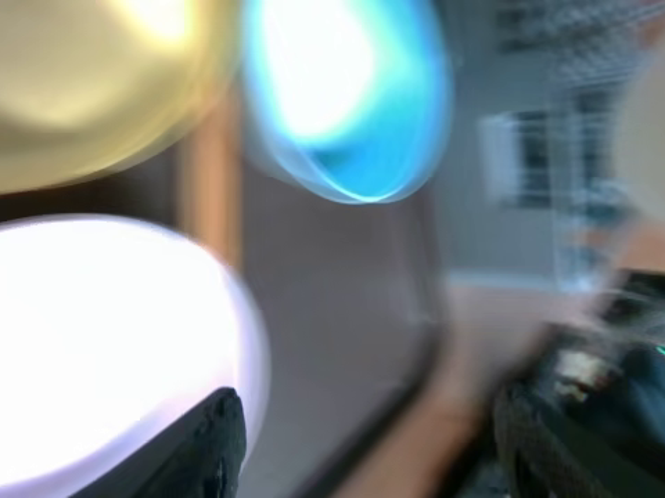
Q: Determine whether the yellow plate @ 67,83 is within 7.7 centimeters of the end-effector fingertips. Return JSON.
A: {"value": false}
